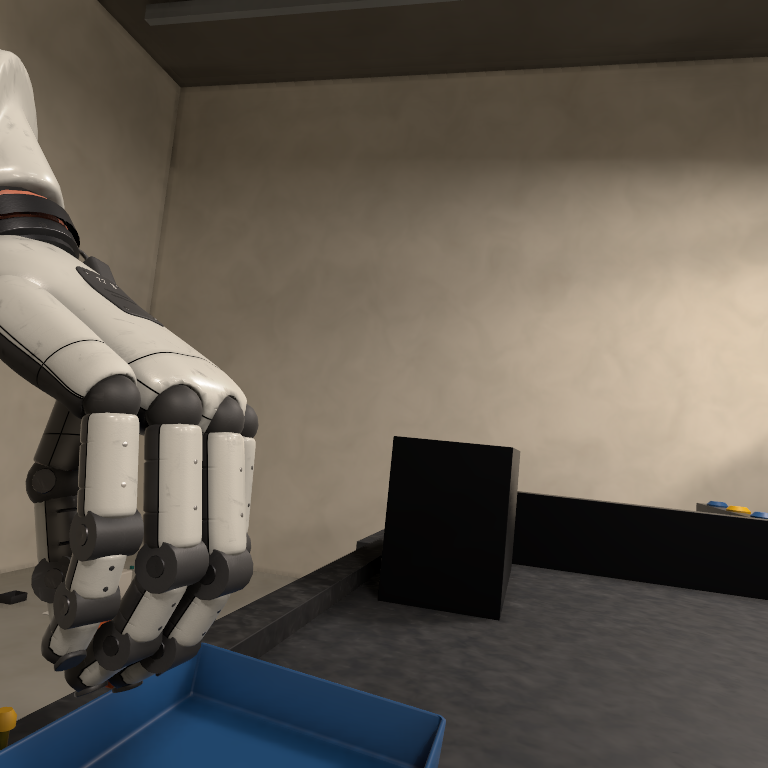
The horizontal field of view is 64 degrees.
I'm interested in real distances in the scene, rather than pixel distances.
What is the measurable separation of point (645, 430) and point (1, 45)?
542.4 cm

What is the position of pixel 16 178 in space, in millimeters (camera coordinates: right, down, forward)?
(-187, -104, 314)

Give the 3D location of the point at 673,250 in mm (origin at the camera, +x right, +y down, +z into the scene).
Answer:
(2316, -1068, 4937)

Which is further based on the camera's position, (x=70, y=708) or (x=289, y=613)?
(x=289, y=613)

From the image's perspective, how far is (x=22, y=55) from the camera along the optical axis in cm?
440.9

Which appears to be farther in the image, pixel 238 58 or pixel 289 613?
pixel 238 58

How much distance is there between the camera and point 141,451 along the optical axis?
19.261ft

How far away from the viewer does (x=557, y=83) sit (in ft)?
17.47

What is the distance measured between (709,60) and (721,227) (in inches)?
55.86

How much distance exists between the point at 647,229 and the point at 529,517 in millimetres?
3629

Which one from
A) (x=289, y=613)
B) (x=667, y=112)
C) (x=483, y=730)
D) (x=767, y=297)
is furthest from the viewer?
(x=667, y=112)

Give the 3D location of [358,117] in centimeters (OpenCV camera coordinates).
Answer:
(-23.7, -247.8, 573.9)

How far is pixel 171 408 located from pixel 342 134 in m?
5.98

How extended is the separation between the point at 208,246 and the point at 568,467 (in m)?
3.88

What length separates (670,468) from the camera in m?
4.75

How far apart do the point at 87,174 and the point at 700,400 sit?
17.206 ft

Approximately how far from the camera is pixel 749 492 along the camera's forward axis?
4.61 m

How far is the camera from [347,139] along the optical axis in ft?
18.83

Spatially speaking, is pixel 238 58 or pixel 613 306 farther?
pixel 238 58

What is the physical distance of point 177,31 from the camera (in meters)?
5.37

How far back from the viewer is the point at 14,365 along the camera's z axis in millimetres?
255

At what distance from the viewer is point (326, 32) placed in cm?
518.1

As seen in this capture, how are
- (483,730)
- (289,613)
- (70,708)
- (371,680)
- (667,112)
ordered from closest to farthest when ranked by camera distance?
(70,708) → (483,730) → (371,680) → (289,613) → (667,112)
